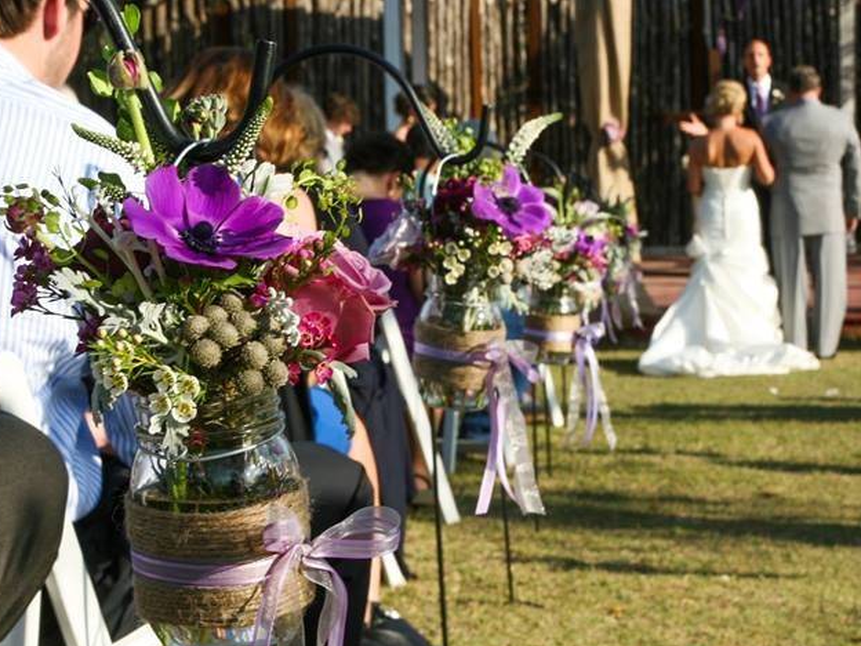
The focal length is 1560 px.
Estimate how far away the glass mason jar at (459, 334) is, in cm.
432.0
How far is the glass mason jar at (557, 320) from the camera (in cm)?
618.0
